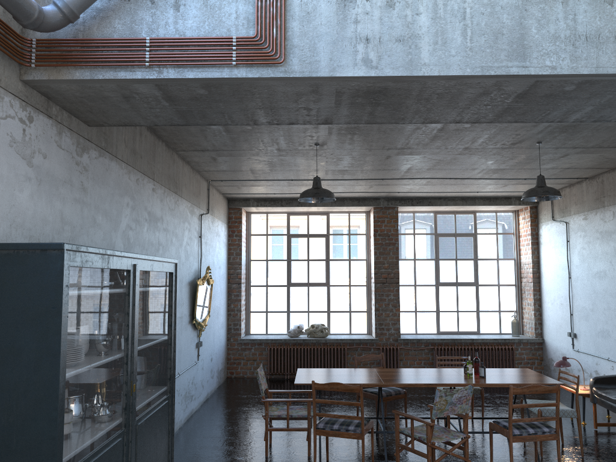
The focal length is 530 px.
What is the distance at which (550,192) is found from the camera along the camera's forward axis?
6.78 meters

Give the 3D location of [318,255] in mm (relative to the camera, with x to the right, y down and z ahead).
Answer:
(247, 573, 12539)

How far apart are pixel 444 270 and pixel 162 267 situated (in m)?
8.91

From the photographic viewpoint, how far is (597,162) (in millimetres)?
8303

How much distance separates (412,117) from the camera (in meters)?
4.39

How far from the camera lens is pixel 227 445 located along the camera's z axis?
22.2 ft

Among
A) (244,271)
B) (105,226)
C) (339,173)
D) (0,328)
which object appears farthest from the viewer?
(244,271)

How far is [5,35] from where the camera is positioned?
3.33 metres

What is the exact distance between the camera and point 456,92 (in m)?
3.83

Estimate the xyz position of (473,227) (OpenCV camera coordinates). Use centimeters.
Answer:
(388, -9, 1253)

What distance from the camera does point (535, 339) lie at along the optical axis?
37.4 ft

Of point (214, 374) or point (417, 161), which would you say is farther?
point (214, 374)

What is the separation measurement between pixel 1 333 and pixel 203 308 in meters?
6.11

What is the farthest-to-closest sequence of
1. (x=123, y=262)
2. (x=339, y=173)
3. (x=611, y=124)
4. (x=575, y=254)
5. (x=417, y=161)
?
1. (x=575, y=254)
2. (x=339, y=173)
3. (x=417, y=161)
4. (x=611, y=124)
5. (x=123, y=262)

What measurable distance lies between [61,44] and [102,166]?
5.01 ft

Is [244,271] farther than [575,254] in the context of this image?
Yes

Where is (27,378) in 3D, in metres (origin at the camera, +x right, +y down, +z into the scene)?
(-1.50, 0.78, 2.85)

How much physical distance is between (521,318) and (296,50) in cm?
1050

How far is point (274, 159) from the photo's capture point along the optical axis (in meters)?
7.98

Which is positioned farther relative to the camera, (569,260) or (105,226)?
(569,260)

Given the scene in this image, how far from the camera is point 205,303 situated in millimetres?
9050

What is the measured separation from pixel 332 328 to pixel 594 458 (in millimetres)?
6753

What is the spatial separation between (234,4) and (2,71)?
1.54 m
